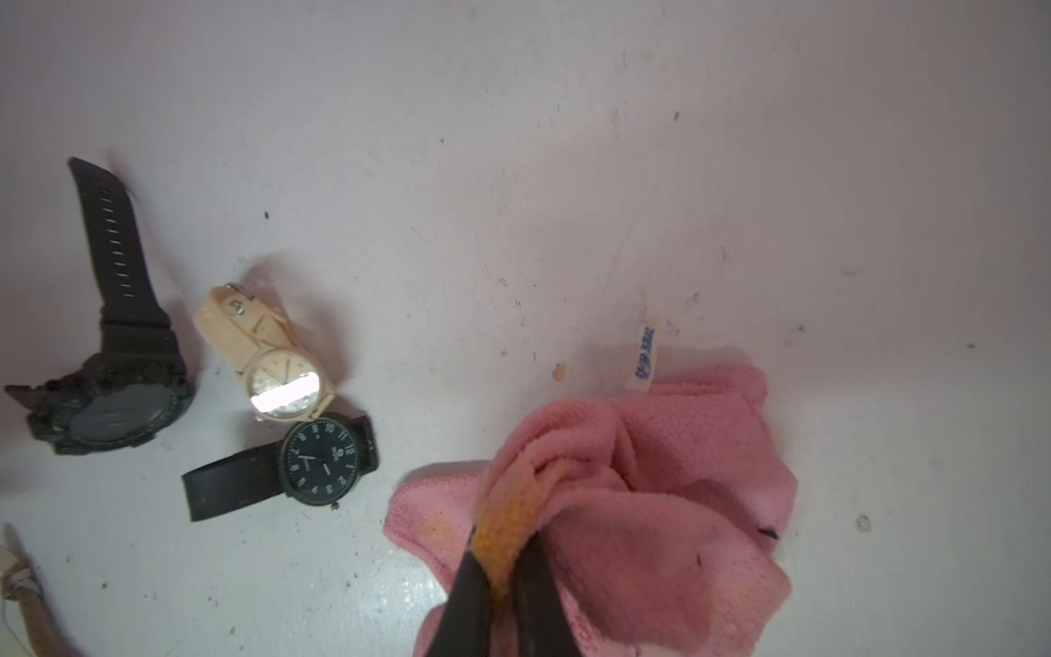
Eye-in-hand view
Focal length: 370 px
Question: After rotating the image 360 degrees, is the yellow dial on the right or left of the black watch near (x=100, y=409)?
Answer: right

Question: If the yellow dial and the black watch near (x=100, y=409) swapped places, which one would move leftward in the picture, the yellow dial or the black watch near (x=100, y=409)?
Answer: the yellow dial

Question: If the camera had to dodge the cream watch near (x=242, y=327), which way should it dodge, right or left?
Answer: right

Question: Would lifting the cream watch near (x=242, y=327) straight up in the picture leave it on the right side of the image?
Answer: no

